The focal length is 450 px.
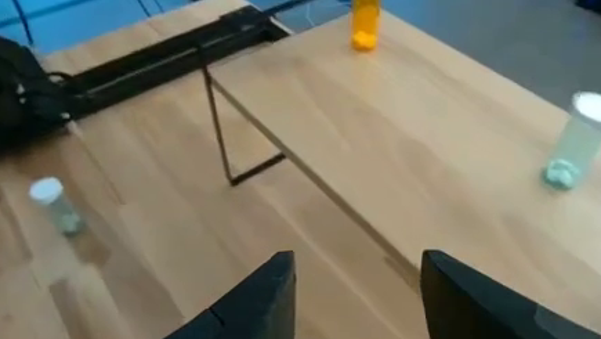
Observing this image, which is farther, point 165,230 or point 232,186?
point 232,186

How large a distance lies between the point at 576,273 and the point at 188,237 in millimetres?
350

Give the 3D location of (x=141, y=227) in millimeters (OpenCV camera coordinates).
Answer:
(-166, 61, 476)

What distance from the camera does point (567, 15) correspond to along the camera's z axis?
2.397 meters

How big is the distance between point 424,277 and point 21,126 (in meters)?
0.593

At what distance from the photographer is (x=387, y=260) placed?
1.422 ft

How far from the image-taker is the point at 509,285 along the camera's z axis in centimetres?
24.6

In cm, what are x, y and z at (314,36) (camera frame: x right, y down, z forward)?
(1.4, -12.7, 43.6)

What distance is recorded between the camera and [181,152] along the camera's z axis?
552mm

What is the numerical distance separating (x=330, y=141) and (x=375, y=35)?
0.137 meters

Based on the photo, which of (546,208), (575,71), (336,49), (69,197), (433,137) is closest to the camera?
(546,208)

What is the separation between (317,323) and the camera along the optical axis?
15.43 inches

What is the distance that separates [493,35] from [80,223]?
2.314 meters

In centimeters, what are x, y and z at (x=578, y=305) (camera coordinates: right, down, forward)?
(15.4, 7.5, 23.5)

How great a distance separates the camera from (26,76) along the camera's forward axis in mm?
568

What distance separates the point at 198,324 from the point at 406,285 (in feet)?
1.227

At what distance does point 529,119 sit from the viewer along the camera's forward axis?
1.122ft

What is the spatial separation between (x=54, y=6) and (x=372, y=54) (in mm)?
2874

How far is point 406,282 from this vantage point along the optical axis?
0.416 m

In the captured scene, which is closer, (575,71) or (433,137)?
(433,137)

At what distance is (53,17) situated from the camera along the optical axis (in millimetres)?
2625

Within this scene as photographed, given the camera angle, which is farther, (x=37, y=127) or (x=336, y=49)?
(x=37, y=127)

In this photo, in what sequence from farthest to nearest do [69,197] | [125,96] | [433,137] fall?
[125,96] > [69,197] > [433,137]
